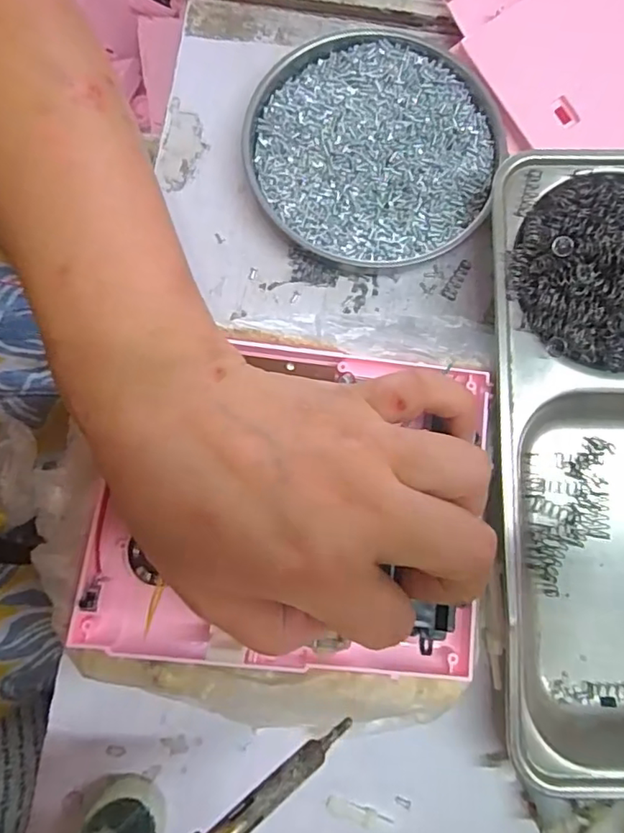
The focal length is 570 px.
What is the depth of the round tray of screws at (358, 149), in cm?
30.7
